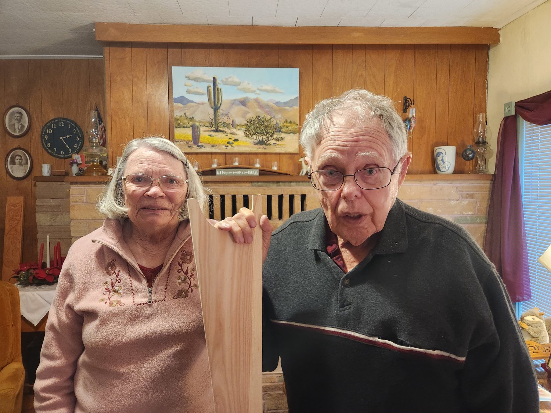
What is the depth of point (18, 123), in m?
3.151
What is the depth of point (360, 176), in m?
0.622
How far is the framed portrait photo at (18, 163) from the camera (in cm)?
318.7
